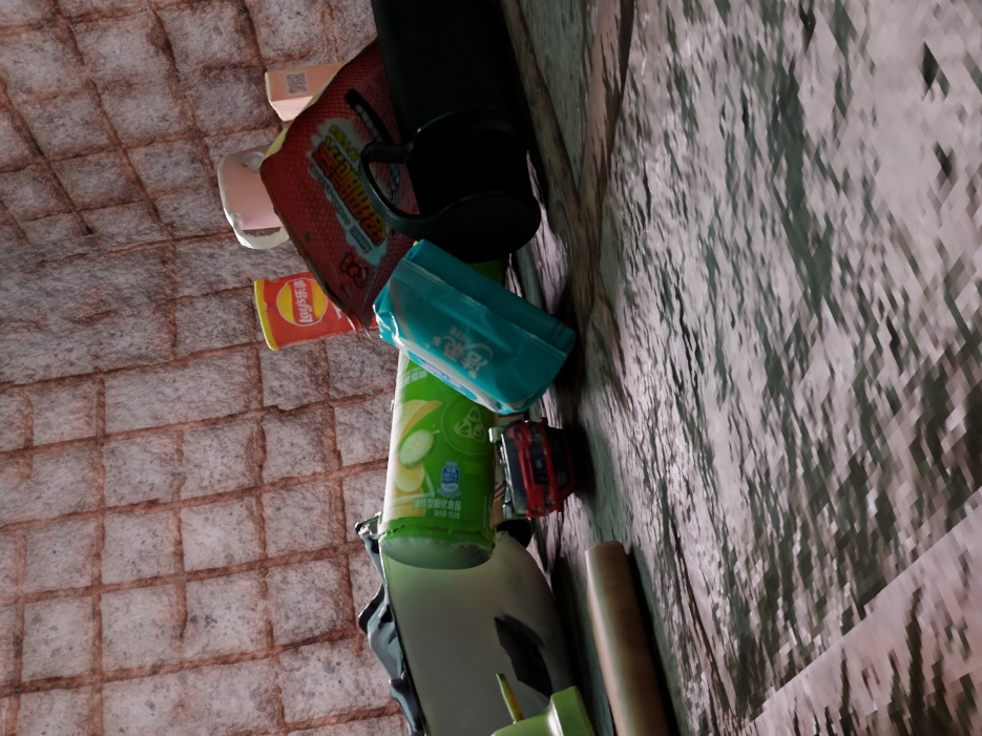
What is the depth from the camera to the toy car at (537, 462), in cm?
52.8
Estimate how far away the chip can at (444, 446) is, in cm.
61.8
